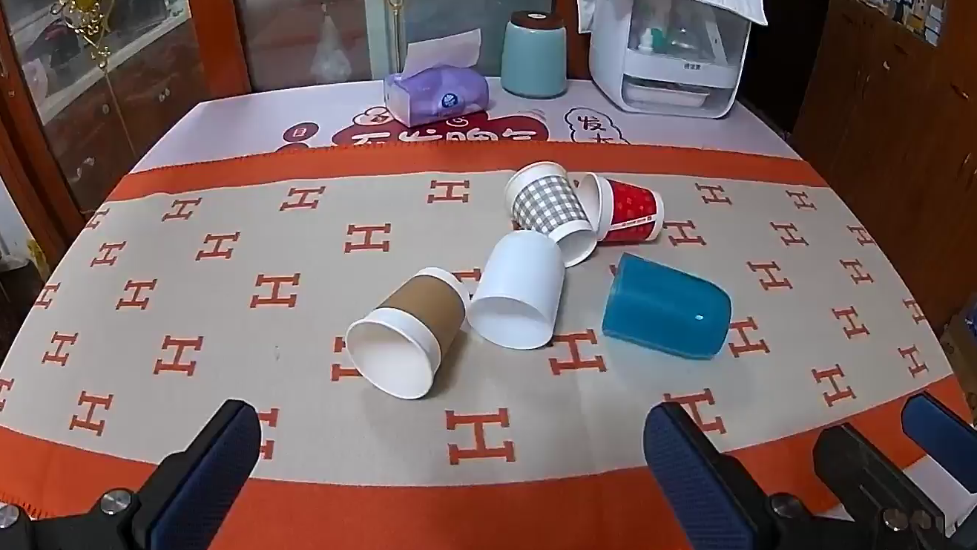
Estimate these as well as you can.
Q1. how far apart the brown cup seen at 408,330 and the table seen at 820,308
In cm, please. A rough figure will do. Reply in plain English.
A1. roughly 44 cm

Q2. What is the depth value of the table seen at 820,308? In cm, please. A rough figure will do. Reply in plain English.
A2. About 38 cm.

Q3. length the fallen cups seen at 515,292 please
In cm, please. A rough figure will do. Reply in plain English.
A3. 10 cm or so.

Q4. What's the z-distance of the counter seen at 225,292 from the camera? In cm, please. A rough figure will do. Reply in plain English.
A4. 41 cm or so.

Q5. How much jaw opening does the fallen cups seen at 515,292 require? In cm, please. A rough figure will do. Reply in plain English.
A5. Approximately 7 cm.

Q6. Can you estimate how far the counter seen at 225,292 is from the fallen cups seen at 515,292? In cm, please. A rough figure will do. Reply in plain English.
A6. 28 cm or so.

